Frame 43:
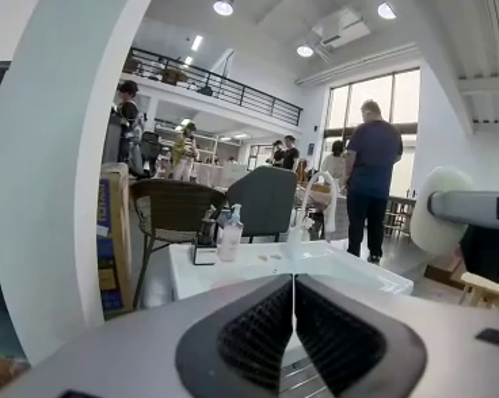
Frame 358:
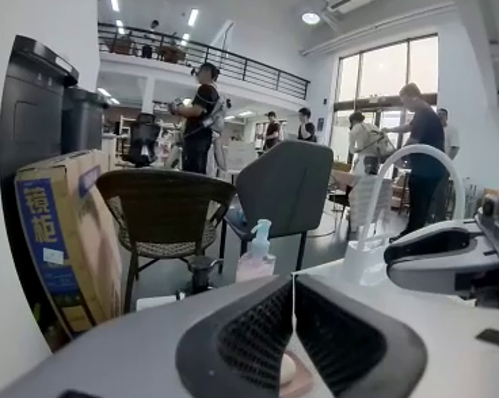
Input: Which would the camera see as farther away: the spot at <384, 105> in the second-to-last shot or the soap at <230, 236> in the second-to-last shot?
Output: The spot at <384, 105> in the second-to-last shot, it's more distant.
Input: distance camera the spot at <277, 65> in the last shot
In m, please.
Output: It's roughly 5.5 m from the lens.
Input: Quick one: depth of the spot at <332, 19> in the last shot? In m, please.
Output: Close to 4.1 m.
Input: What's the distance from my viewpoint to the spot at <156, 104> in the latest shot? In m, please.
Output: Looks like 4.9 m.
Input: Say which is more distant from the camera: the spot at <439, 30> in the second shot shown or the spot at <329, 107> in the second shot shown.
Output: The spot at <329, 107> in the second shot shown.
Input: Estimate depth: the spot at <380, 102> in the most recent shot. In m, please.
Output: Approximately 4.3 m.
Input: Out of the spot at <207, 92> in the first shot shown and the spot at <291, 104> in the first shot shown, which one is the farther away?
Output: That's the spot at <291, 104> in the first shot shown.
